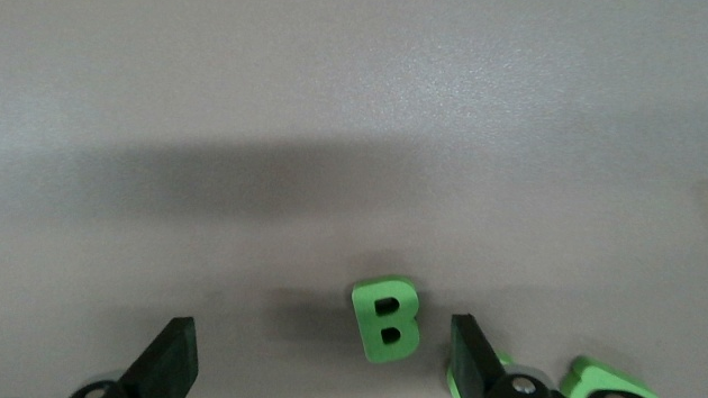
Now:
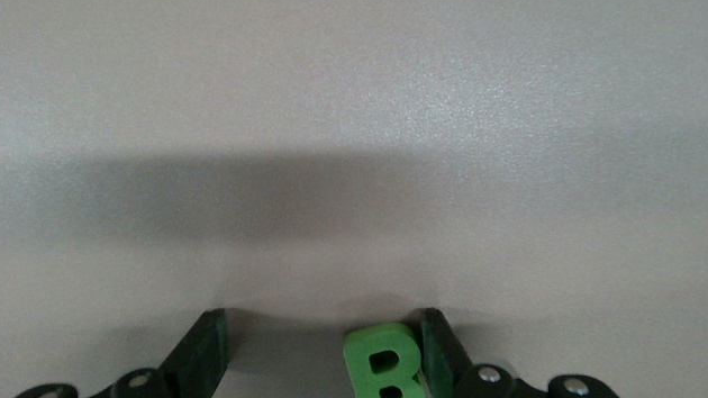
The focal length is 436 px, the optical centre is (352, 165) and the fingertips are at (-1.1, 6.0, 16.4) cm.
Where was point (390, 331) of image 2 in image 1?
[392, 281]
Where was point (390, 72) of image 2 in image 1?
[384, 57]
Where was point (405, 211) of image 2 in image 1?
[399, 179]
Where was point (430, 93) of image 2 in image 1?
[420, 76]
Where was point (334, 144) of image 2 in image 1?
[336, 121]
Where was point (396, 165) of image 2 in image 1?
[390, 139]
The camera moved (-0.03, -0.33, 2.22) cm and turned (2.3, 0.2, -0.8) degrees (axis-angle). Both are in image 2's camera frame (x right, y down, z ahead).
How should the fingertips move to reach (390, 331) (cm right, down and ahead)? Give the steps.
In image 1: (392, 281)
Lens distortion: small
Without the rotation = (392, 281) rotated by (-2.3, -0.2, 0.8) degrees = (389, 300)
Parallax in y = 300 − 331 = -31 px
Pixels from centre = 300 − 165 = 135 px
Depth = (focal length × move down − pixels from centre × move ahead) ÷ parallax = (436 × (-0.33) − 135 × 2.22) ÷ (-31) = (-143.88 − 299.7) ÷ (-31) = -443.58 ÷ (-31) = 14.3 cm
Right of the camera = (x − centre x) × depth ÷ focal length = (390 − 352) × 14.3 ÷ 436 = 1.2 cm
Down from the camera = (y − centre y) × depth ÷ focal length = (331 − 165) × 14.3 ÷ 436 = 5.4 cm
Offset = (right, down, depth) − fingertips = (1.2, 5.4, 14.3) − (-1.1, 6.0, 16.4) = (2.3, -0.6, -2.1) cm
If I closed now, would that point be between the fingertips? maybe
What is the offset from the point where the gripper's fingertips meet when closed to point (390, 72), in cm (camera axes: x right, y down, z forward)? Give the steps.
In image 1: (384, 57)
Lens distortion: small
Without the rotation = (384, 57) rotated by (-2.3, -0.2, 0.8) degrees = (384, 76)
Parallax in x = 384 − 390 = -6 px, too small to triangulate
Depth ≈ 14.7 cm
Right of the camera = (x − centre x) × depth ÷ focal length = (390 − 352) × 14.7 ÷ 436 = 1.3 cm
Down from the camera = (y − centre y) × depth ÷ focal length = (72 − 165) × 14.7 ÷ 436 = -3.1 cm
Offset = (right, down, depth) − fingertips = (1.3, -3.1, 14.7) − (-1.1, 6.0, 16.4) = (2.4, -9.1, -1.7) cm
If I closed now, would that point be between the fingertips? no
